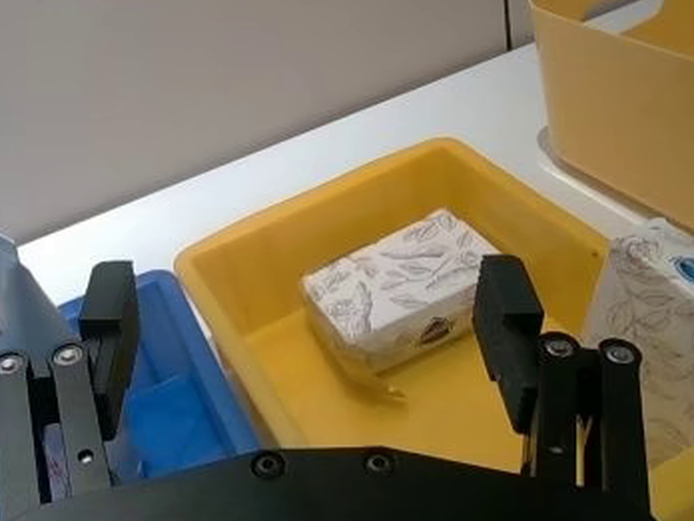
What's the distance from my viewpoint to the spot at <138, 246>, in centimeters?
54.9 centimetres.
Does the camera see the spot at <244, 260> from a shorter distance than the spot at <286, 136>?
Yes.
Between the spot at <162, 410> and the spot at <50, 228>, which is further from where the shot was taken?
The spot at <50, 228>.
Give me the depth of the spot at <377, 214>. Measure in centimeters.
45.2 centimetres.
At what distance from the camera does the spot at <206, 252> appear, in centimeters?
40.5 centimetres.
